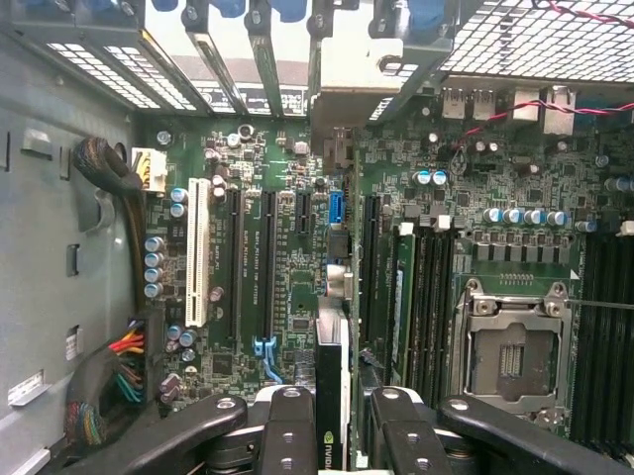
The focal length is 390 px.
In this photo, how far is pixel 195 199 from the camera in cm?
22.2

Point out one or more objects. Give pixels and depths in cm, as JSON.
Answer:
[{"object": "motherboard", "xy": [298, 247], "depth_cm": 23.9}, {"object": "empty cpu socket", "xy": [510, 357], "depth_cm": 24.6}]

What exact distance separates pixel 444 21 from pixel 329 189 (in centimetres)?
12.4

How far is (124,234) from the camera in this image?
224 mm

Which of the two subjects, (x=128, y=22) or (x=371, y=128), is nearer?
(x=128, y=22)

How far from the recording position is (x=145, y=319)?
0.708 feet

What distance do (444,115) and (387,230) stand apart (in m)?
0.074

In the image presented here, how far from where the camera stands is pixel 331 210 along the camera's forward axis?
232 millimetres

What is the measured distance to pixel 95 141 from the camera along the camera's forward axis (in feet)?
0.573

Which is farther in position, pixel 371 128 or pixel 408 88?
pixel 371 128

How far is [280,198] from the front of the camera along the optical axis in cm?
23.7

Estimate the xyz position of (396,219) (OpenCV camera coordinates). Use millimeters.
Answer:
(50, -14, 240)

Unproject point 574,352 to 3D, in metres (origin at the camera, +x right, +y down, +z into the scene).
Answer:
(0.167, 0.072, 0.250)

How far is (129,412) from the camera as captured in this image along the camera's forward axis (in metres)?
0.203

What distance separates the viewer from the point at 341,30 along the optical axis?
12.6 cm

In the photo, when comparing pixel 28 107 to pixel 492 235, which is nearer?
pixel 28 107

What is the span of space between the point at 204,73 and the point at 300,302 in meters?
0.138

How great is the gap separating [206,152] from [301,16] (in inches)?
4.75
